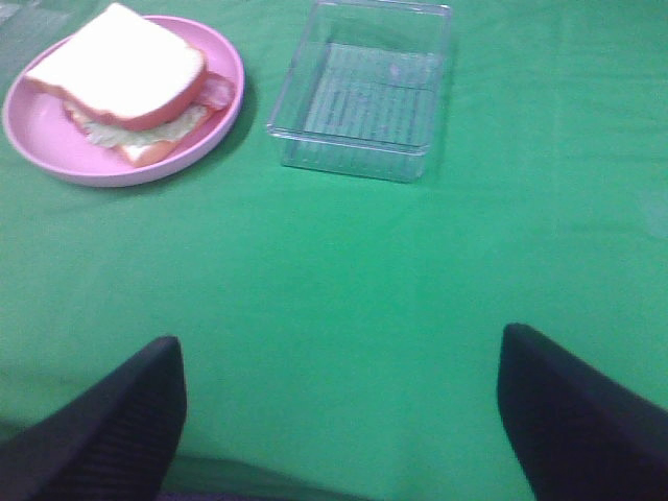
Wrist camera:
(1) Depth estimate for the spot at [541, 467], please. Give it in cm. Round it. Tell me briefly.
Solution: Measured from the camera, the spot at [541, 467] is 10 centimetres away.
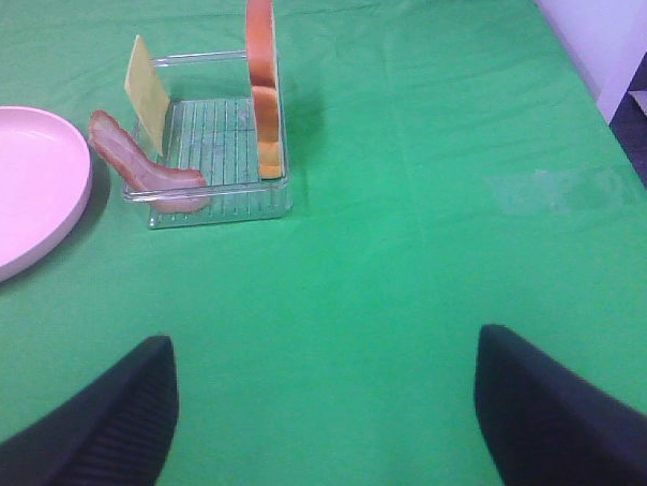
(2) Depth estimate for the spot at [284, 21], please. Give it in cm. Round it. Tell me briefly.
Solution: Measured from the camera, the spot at [284, 21] is 65 centimetres away.
